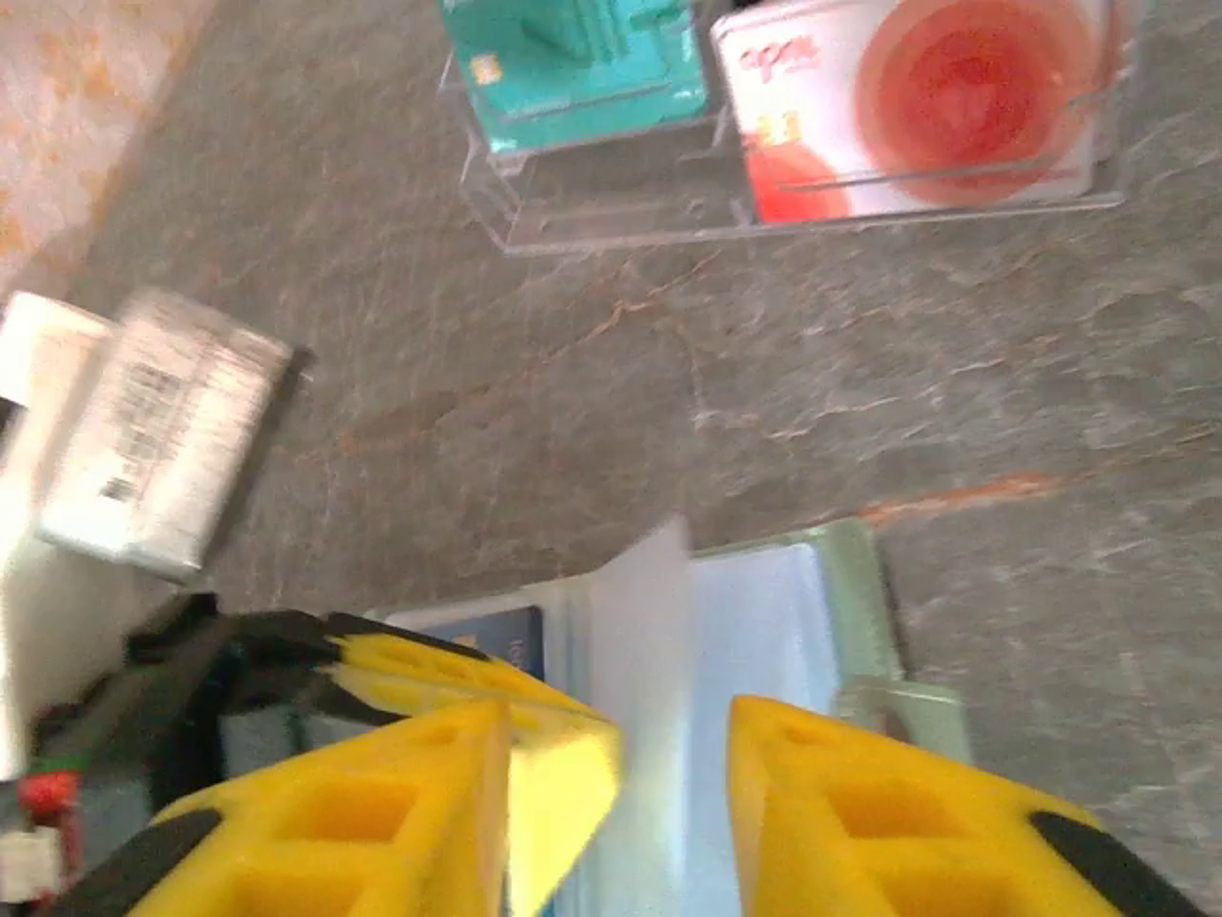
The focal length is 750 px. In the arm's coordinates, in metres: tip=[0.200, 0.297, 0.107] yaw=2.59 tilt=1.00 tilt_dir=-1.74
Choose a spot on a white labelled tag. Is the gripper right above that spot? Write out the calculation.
White labelled tag: at (155, 432)
Spot straight below the gripper: (830, 764)
Gap right in the picture ≈ -0.062 m
Gap up in the picture ≈ 0.044 m
Picture right, in the arm's axes = (cos(yaw), sin(yaw)) = (cos(2.59), sin(2.59)) = (-0.852, 0.524)
Picture up, in the arm's axes = (-sin(yaw), cos(yaw)) = (-0.524, -0.852)
Move = gap right × picture right + gap up × picture up = -0.062 × (-0.852, 0.524) + 0.044 × (-0.524, -0.852) = (0.030, -0.070) m
Target = tip + move = (0.200, 0.297) + (0.030, -0.070) = (0.230, 0.227) m
Distance to move = √(0.030² + (-0.070)²) = 0.076 m
Lined up (within 0.02 m)? 0.076 ≥ 0.02, so no
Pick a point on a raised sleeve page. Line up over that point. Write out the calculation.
Raised sleeve page: at (640, 648)
Spot straight below the gripper: (830, 764)
Gap right in the picture ≈ -0.044 m
Gap up in the picture ≈ 0.029 m
Picture right, in the arm's axes = (cos(yaw), sin(yaw)) = (cos(2.59), sin(2.59)) = (-0.852, 0.524)
Picture up, in the arm's axes = (-sin(yaw), cos(yaw)) = (-0.524, -0.852)
Move = gap right × picture right + gap up × picture up = -0.044 × (-0.852, 0.524) + 0.029 × (-0.524, -0.852) = (0.022, -0.048) m
Target = tip + move = (0.200, 0.297) + (0.022, -0.048) = (0.222, 0.249) m
Distance to move = √(0.022² + (-0.048)²) = 0.053 m
Lined up before moving (within 0.02 m)? 0.053 ≥ 0.02, so no
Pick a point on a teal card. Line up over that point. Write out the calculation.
Teal card: at (573, 58)
Spot straight below the gripper: (830, 764)
Gap right in the picture ≈ -0.040 m
Gap up in the picture ≈ 0.203 m
Picture right, in the arm's axes = (cos(yaw), sin(yaw)) = (cos(2.59), sin(2.59)) = (-0.852, 0.524)
Picture up, in the arm's axes = (-sin(yaw), cos(yaw)) = (-0.524, -0.852)
Move = gap right × picture right + gap up × picture up = -0.040 × (-0.852, 0.524) + 0.203 × (-0.524, -0.852) = (-0.072, -0.194) m
Target = tip + move = (0.200, 0.297) + (-0.072, -0.194) = (0.128, 0.103) m
Distance to move = √((-0.072)² + (-0.194)²) = 0.207 m
Lined up before moving (within 0.02 m)? 0.207 ≥ 0.02, so no
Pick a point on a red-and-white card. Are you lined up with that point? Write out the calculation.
Red-and-white card: at (917, 94)
Spot straight below the gripper: (830, 764)
Gap right in the picture ≈ 0.050 m
Gap up in the picture ≈ 0.150 m
Picture right, in the arm's axes = (cos(yaw), sin(yaw)) = (cos(2.59), sin(2.59)) = (-0.852, 0.524)
Picture up, in the arm's axes = (-sin(yaw), cos(yaw)) = (-0.524, -0.852)
Move = gap right × picture right + gap up × picture up = 0.050 × (-0.852, 0.524) + 0.150 × (-0.524, -0.852) = (-0.121, -0.102) m
Target = tip + move = (0.200, 0.297) + (-0.121, -0.102) = (0.079, 0.195) m
Distance to move = √((-0.121)² + (-0.102)²) = 0.158 m
Lined up (within 0.02 m)? 0.158 ≥ 0.02, so no
